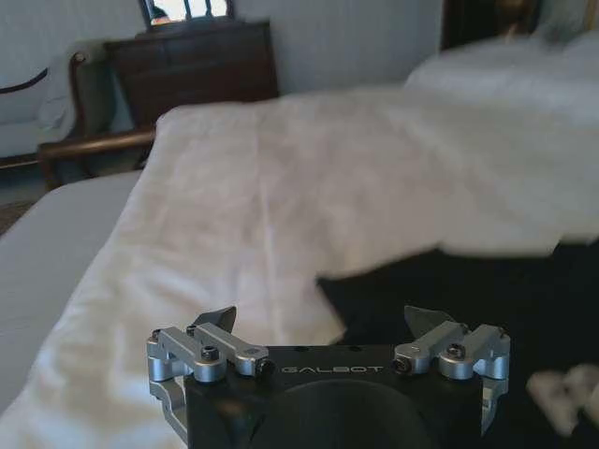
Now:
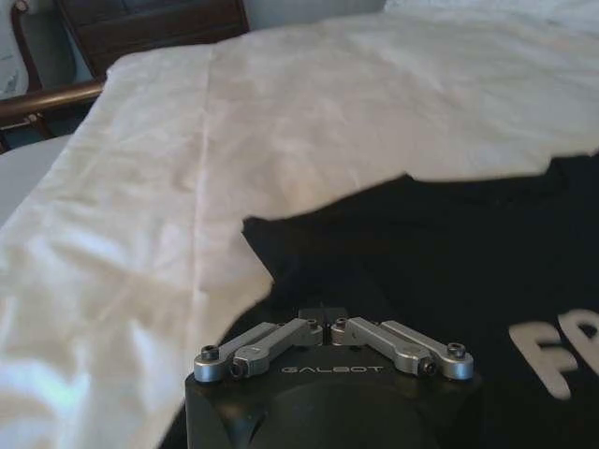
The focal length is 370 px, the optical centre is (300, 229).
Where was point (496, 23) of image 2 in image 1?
[509, 109]
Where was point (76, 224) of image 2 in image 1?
[162, 266]
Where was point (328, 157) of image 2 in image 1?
[372, 224]
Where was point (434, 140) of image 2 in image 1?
[460, 216]
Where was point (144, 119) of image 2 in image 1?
[203, 173]
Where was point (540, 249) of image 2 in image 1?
[549, 316]
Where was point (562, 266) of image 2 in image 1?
[567, 331]
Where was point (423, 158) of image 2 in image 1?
[452, 231]
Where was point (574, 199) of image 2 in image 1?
[576, 277]
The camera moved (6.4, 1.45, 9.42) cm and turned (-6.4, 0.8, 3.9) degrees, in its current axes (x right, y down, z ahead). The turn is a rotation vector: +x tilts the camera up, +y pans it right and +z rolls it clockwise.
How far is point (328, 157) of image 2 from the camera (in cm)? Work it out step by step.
Match in image 1: (372, 224)
Lens distortion: small
With the camera's turn undone = (372, 224) rotated by (6.4, -0.8, -3.9) degrees = (365, 178)
Shift in x = 365 - 328 = 37 px
Pixels from centre = 365 - 300 = 65 px
Depth = (focal length × move right - pixels from centre × move ahead) / shift = (370 × 6.4 - 65 × 9.42) / 37 = (2368 - 612.3) / 37 = 1755.7 / 37 = 47.5 cm
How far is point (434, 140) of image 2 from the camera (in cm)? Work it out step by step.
Match in image 1: (460, 216)
Lens distortion: small
With the camera's turn undone = (460, 216) rotated by (6.4, -0.8, -3.9) degrees = (453, 164)
Shift in y = 164 - 140 = 24 px
Pixels from centre = 164 - 229 = -65 px
Depth = (focal length × move down - pixels from centre × move ahead) / shift = (370 × 1.45 - (-65) × 9.42) / 24 = (536.5 - (-612.3)) / 24 = 1148.8 / 24 = 47.9 cm
